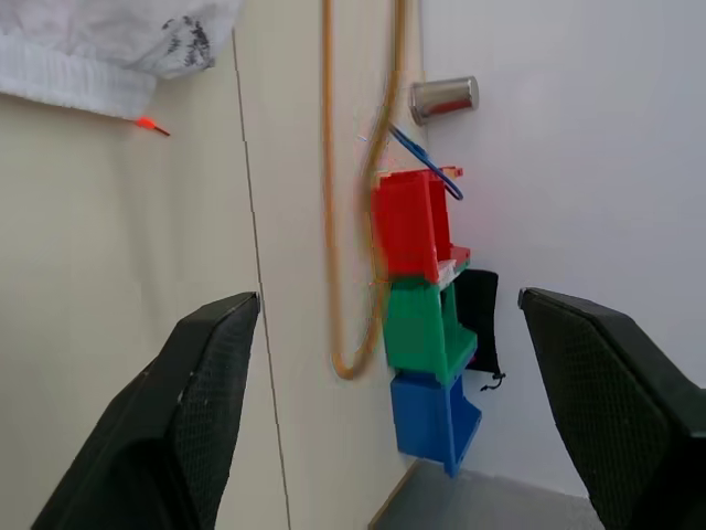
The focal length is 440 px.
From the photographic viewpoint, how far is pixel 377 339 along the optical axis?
1.720ft

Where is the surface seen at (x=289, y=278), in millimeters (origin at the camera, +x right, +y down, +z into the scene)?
(-50, 10, 380)

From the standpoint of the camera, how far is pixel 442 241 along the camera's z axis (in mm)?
603

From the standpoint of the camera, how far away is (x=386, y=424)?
541 millimetres

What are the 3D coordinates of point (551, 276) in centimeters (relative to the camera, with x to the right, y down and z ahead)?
(28.1, 1.4, 60.2)

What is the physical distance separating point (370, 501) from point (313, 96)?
1.471ft

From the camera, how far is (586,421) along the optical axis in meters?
0.076

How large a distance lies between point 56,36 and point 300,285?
0.807ft

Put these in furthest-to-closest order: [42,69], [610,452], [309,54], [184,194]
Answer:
[309,54] > [184,194] > [42,69] > [610,452]

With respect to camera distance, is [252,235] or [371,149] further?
[371,149]

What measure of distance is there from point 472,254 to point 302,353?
355mm

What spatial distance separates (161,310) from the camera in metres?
0.267

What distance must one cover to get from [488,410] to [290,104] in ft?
1.756

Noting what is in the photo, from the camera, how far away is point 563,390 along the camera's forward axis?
0.085 meters

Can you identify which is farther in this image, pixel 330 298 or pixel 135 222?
pixel 330 298

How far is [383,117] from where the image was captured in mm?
536

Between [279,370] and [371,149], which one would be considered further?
[371,149]

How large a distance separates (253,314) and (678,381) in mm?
79

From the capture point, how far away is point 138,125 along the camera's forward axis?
0.833ft

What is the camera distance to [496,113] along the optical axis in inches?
23.88

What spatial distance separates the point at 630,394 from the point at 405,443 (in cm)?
53.9

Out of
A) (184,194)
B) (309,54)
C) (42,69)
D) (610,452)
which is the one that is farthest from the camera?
(309,54)

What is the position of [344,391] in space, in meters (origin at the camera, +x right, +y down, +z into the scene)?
(-0.003, 0.130, 0.457)
